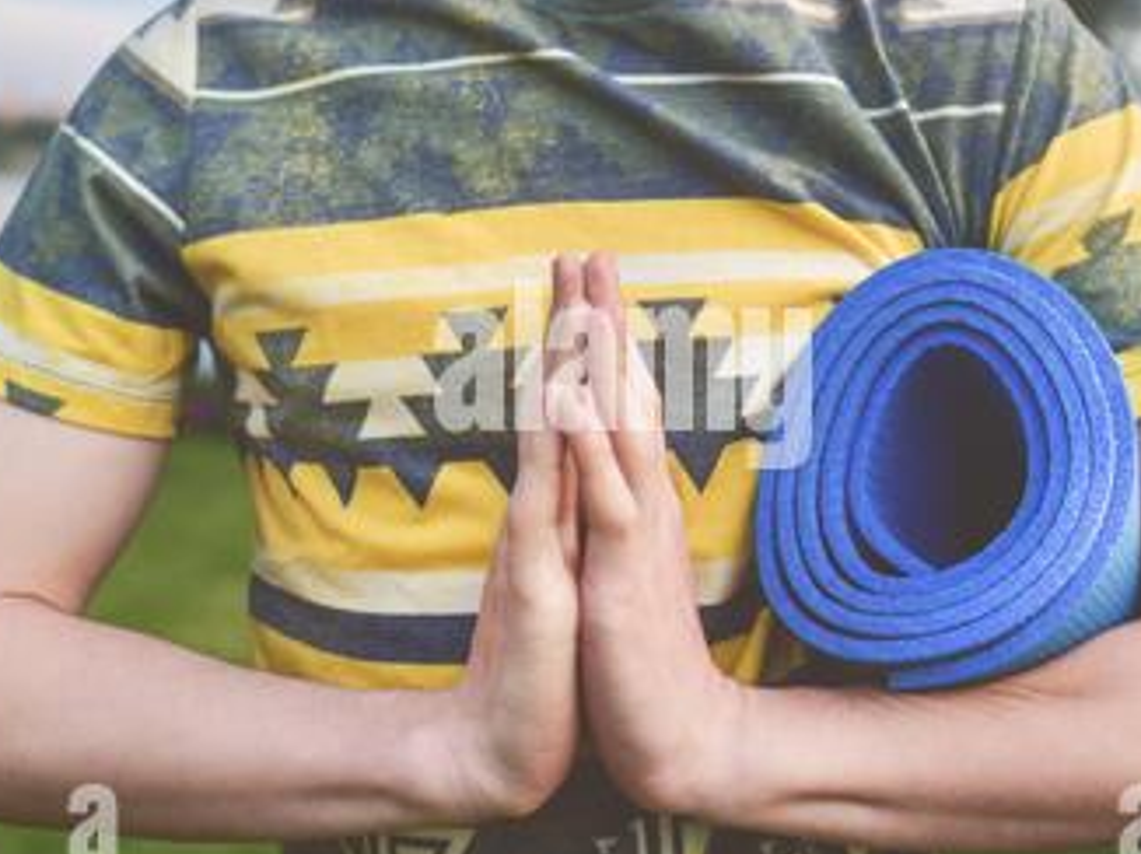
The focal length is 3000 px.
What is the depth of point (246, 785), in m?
1.097
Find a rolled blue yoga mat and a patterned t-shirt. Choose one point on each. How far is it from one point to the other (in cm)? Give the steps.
Rolled blue yoga mat: pixel (953, 481), depth ≈ 115.8 cm
Patterned t-shirt: pixel (467, 187), depth ≈ 112.8 cm
Offset in the image plane ≈ 21.7 cm
Depth offset = 115.8 - 112.8 = 3.0 cm
Total distance = √(offset in the image plane² + depth offset²) = √(21.7² + 3.0²) = 21.9 cm
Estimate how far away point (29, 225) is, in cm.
113.2
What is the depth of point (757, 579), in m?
1.129
